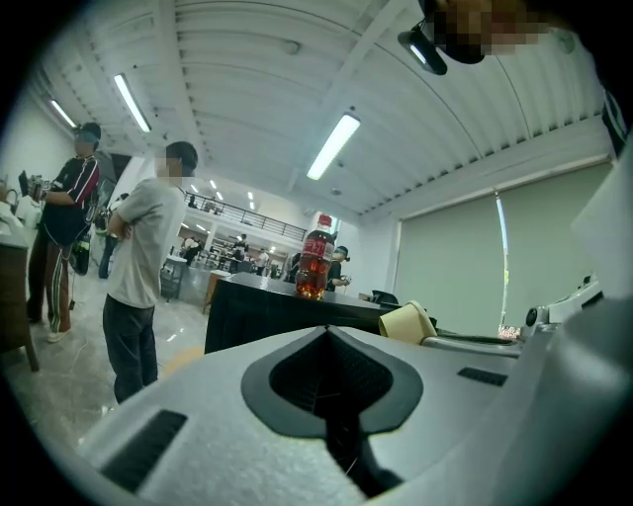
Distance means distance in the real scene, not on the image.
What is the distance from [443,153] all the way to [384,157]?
81.2cm

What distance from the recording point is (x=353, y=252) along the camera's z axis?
3525 mm

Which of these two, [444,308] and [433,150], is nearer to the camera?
[433,150]

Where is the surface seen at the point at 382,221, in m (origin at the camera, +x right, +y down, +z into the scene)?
(1.240, -0.644, 2.881)

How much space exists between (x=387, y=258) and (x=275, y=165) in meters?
2.680

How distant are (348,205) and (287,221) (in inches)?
78.31

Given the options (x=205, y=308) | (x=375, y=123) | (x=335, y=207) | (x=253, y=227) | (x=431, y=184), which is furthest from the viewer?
(x=253, y=227)

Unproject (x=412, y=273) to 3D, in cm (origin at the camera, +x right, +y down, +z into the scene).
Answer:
(151.5, 32.8, 224.0)

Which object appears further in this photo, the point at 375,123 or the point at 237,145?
the point at 237,145

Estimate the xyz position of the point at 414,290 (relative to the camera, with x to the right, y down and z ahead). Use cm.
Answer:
(150.2, 58.8, 213.9)

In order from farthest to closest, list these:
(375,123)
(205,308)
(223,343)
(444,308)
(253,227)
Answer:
(253,227) > (205,308) > (444,308) > (375,123) > (223,343)

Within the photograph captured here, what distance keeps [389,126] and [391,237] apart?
5.928 feet

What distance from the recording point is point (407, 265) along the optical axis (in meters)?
2.352

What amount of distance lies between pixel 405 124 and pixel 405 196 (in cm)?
138.7

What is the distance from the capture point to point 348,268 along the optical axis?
139.58 inches

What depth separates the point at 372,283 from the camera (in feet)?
9.051

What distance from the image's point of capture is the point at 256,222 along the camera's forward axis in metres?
4.108

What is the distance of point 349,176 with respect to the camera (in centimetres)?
240.7

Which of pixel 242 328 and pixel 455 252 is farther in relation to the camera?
pixel 455 252

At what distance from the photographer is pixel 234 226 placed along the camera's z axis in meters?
3.979

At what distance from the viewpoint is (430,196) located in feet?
6.395

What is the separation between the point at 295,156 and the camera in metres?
2.193

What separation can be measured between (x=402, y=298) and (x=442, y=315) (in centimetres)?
72.9
